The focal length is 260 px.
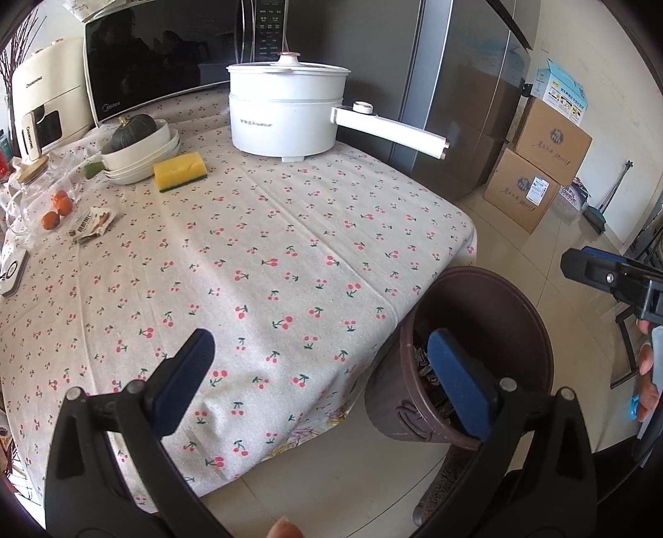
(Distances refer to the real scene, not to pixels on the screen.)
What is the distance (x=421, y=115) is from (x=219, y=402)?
1.948ft

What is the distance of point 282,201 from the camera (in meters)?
0.349

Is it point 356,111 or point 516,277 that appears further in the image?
point 516,277

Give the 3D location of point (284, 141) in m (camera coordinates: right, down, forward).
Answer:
(-0.061, -0.204, 0.402)

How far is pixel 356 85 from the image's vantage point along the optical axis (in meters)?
0.543

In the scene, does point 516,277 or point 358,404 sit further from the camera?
point 516,277

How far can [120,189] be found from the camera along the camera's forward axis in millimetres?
355

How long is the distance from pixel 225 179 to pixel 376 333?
1.064 ft

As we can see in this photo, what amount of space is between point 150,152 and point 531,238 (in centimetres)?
142.1

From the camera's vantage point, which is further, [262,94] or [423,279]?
[262,94]

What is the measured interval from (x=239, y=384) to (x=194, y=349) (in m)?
0.116

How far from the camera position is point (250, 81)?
12.86 inches

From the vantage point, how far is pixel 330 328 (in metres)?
0.220

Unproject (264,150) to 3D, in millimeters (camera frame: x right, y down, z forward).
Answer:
(-99, -194, 414)

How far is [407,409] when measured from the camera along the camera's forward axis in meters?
0.239

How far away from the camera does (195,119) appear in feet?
1.604

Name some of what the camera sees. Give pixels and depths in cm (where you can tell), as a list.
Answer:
- yellow sponge [180,170]: 34.2 cm
- small wrapper [92,221]
- cherry-print worktop [256,265]: 26.4 cm
- brown trash bin [518,315]: 31.0 cm
- white pot [287,111]: 36.3 cm

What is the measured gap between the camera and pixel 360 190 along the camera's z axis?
38.8 centimetres
